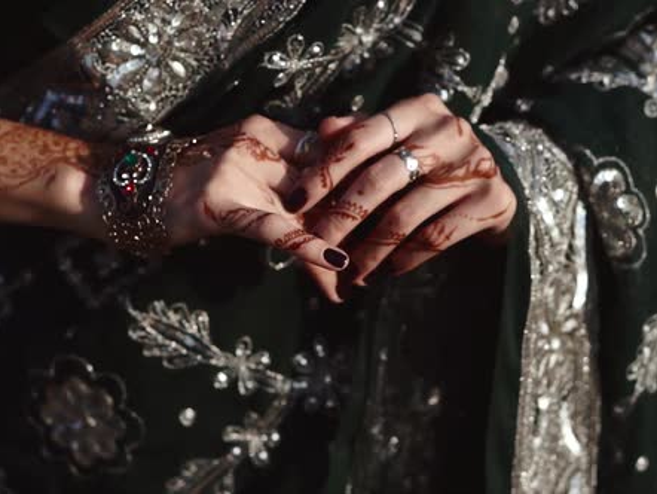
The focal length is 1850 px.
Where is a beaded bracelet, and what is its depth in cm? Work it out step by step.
Pixel: (140, 197)
Opposite edges: (128, 252), (150, 143)
Apparent size = sqrt((150 - 128)^2 + (252 - 143)^2) = 111 px
Physical size ≈ 6.0 cm
Distance = focal length * physical size / apparent size = 1850 * 6.0 / 111 = 100.0 cm
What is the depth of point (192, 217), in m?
0.976
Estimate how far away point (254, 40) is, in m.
1.071
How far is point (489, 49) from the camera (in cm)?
111.6
